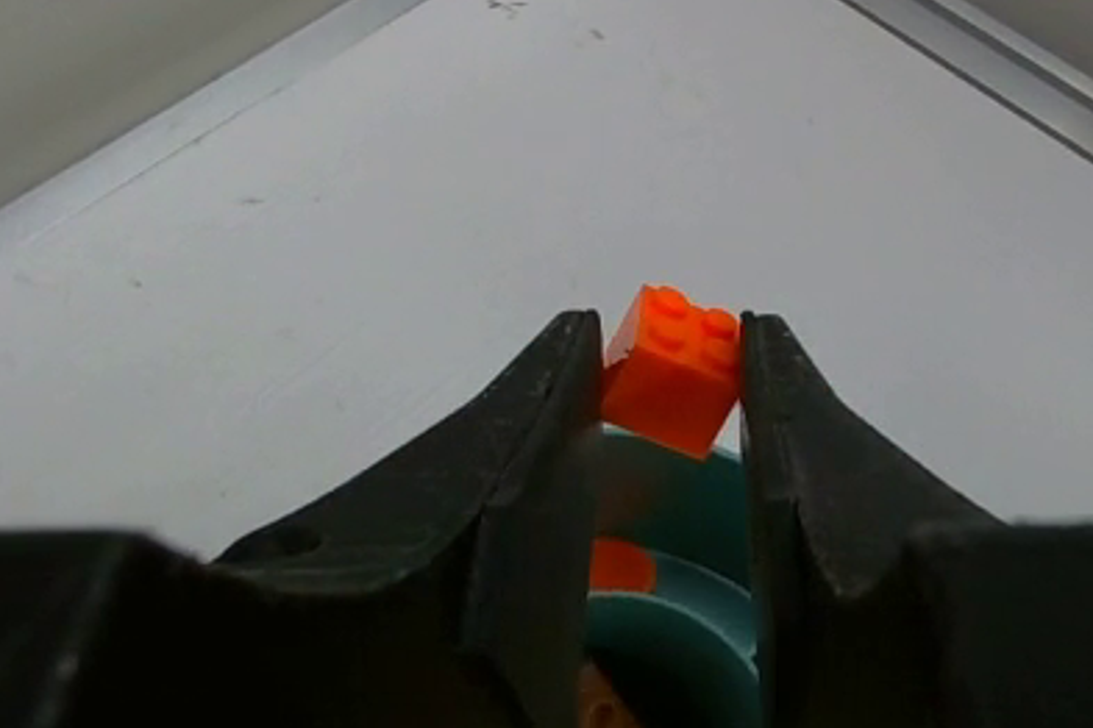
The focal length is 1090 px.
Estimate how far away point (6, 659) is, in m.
0.03
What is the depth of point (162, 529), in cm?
30.9
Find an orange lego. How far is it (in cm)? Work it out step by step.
Location: (674, 354)
Endpoints: (645, 434), (700, 310)
Size in pixels = √((700 − 645)² + (434 − 310)²) = 136 px
Physical size ≈ 1.9 cm
Depth = focal length × physical size / size in pixels = 1090 × 1.9 / 136 = 15.2 cm
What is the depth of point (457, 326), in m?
0.36
